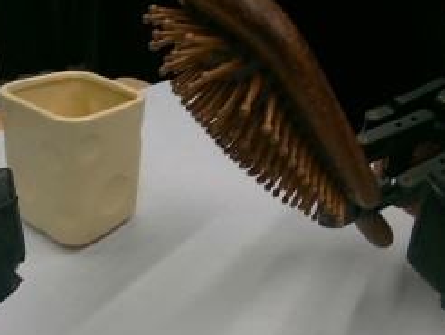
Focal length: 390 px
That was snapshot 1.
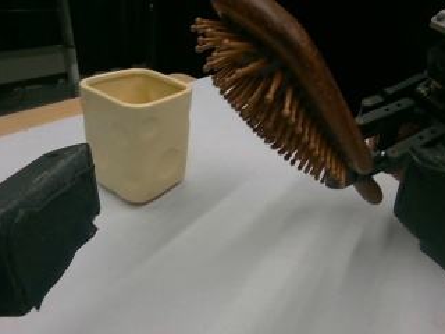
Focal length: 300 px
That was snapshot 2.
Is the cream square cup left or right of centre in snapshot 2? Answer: Left.
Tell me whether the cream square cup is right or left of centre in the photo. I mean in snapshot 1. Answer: Left.
